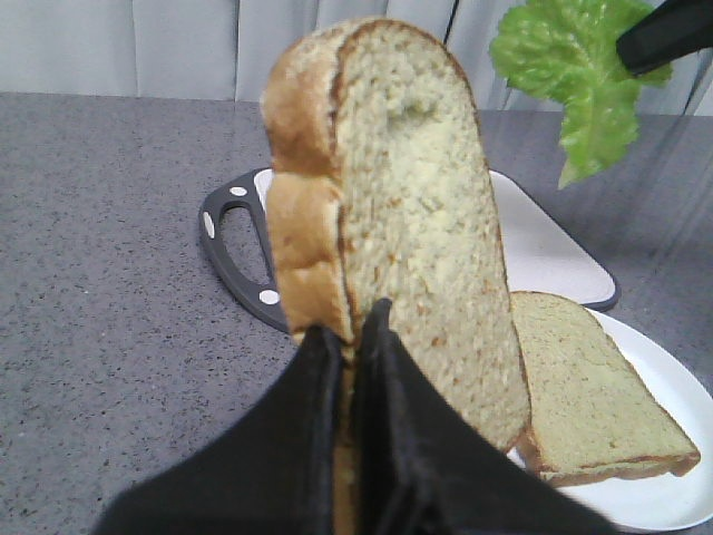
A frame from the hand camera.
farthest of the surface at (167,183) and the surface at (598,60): The surface at (167,183)
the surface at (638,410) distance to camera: 14.1 inches
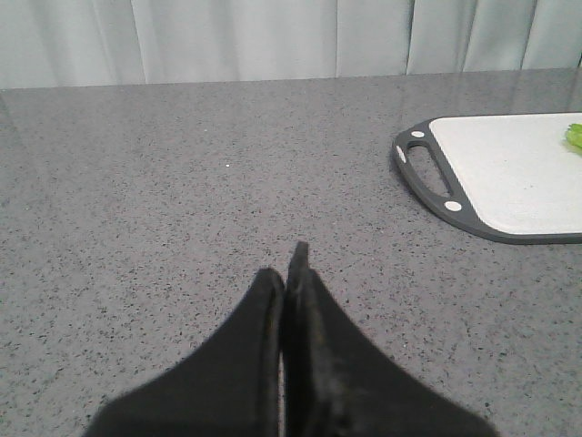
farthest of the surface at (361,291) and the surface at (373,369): The surface at (361,291)
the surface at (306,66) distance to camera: 28.7 inches
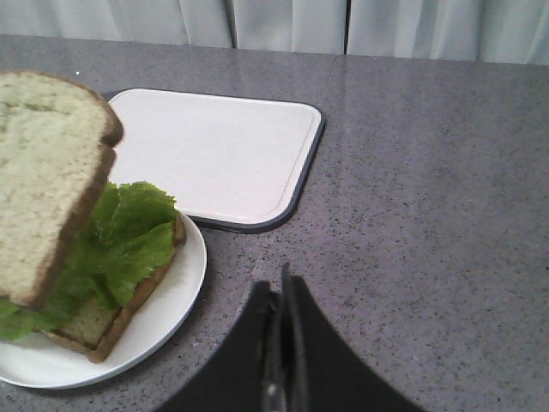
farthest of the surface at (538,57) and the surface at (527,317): The surface at (538,57)
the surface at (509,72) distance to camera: 24.4 inches
